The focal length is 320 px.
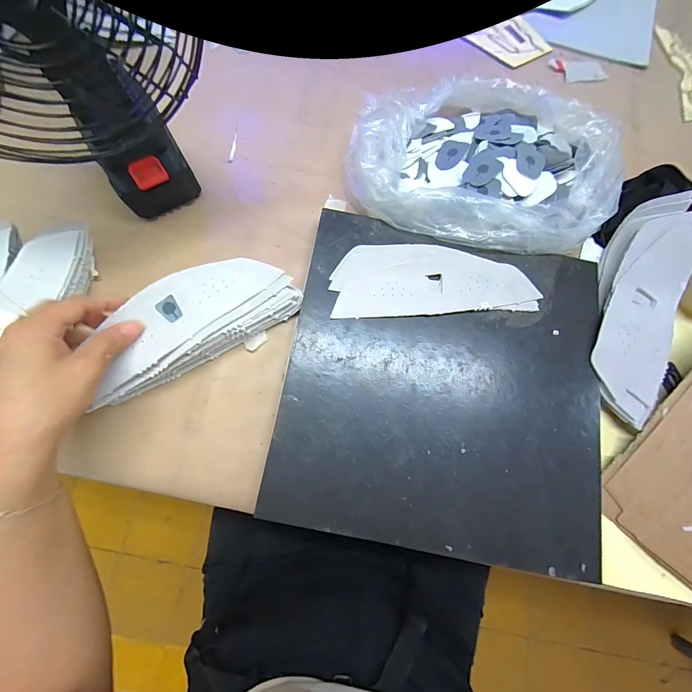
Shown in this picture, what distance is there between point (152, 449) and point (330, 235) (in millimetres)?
269

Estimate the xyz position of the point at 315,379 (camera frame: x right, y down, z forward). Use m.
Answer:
(-0.029, 0.031, 0.302)

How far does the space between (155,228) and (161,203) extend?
0.033 metres

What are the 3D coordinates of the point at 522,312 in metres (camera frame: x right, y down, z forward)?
(0.178, -0.034, 0.325)

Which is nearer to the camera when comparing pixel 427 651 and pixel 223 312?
pixel 223 312

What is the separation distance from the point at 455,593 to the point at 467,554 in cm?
22.2

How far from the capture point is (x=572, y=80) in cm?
43.4

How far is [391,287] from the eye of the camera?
1.054 ft

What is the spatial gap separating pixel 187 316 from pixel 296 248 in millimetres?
136

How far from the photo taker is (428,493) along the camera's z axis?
283 millimetres

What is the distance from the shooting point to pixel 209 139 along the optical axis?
383 mm

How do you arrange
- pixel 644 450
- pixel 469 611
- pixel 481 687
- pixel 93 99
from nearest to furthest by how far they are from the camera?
pixel 93 99 → pixel 644 450 → pixel 469 611 → pixel 481 687

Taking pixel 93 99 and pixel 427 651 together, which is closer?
pixel 93 99

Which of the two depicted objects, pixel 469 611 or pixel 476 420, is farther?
pixel 469 611

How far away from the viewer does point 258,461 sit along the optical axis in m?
0.304

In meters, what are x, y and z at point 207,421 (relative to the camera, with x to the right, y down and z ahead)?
(-0.132, 0.073, 0.308)

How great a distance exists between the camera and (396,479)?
0.285m

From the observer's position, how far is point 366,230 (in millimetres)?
340

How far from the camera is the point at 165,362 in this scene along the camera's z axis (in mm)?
284

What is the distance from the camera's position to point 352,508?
276 mm

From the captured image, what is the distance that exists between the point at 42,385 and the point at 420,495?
291 millimetres

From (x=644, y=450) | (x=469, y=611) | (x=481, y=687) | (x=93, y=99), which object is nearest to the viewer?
(x=93, y=99)

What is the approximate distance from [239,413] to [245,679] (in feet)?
0.795
